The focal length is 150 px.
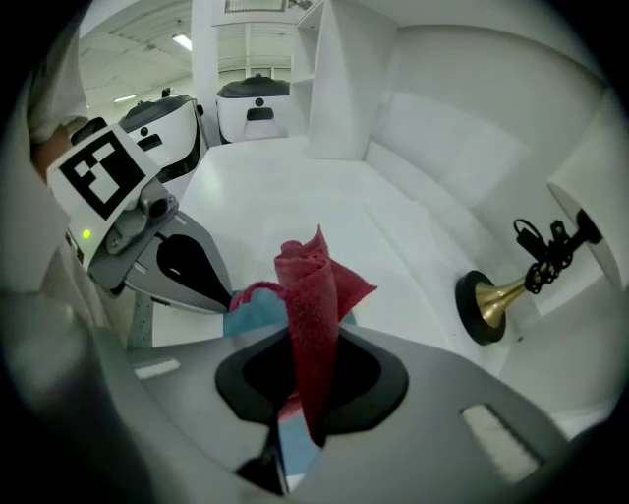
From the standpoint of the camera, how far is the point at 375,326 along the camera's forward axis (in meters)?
0.167

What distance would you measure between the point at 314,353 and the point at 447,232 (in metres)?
0.383

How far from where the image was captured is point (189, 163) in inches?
26.70

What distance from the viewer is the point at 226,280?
0.145 metres

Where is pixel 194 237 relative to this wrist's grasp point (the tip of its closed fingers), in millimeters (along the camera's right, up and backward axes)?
(-123, 64, -22)

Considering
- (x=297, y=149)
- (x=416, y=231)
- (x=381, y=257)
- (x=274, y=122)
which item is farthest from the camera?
(x=274, y=122)

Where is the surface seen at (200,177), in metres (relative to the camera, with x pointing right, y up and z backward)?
(-0.324, 0.194, -0.325)

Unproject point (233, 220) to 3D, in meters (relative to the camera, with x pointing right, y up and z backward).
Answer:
(-0.152, 0.050, -0.243)

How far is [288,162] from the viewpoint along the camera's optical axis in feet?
1.334

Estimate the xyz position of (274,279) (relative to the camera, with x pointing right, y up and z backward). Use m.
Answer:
(-0.057, -0.040, -0.187)

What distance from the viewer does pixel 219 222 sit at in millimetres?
235

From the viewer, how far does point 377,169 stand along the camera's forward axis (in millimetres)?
450

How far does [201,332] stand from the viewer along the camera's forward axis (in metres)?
0.129

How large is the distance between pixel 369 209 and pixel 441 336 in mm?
260

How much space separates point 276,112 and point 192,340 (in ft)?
3.557

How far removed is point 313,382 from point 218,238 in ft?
0.767

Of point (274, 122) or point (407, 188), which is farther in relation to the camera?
point (274, 122)

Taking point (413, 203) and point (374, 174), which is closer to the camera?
point (413, 203)

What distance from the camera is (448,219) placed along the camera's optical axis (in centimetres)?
28.6

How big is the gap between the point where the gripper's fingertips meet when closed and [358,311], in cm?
9.5

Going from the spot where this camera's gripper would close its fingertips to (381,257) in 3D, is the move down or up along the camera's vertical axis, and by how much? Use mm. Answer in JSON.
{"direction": "up", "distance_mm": 38}

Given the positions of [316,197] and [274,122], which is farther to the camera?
[274,122]

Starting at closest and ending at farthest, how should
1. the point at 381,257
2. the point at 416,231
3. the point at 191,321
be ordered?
the point at 191,321 < the point at 381,257 < the point at 416,231

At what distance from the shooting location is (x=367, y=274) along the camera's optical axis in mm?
211

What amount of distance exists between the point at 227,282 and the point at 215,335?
62mm

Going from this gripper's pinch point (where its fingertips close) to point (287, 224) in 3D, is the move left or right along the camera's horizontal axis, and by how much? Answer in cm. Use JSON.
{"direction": "left", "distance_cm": 4.6}

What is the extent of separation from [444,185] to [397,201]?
0.135 meters
